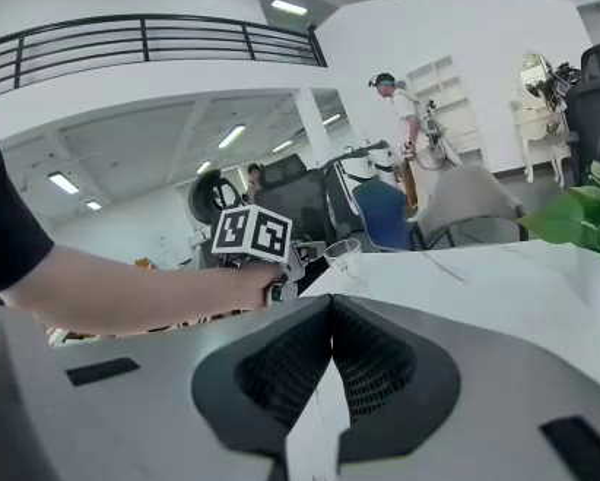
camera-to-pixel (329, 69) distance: 3.09m
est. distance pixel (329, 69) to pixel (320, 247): 4.03m
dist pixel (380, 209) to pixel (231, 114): 3.47m
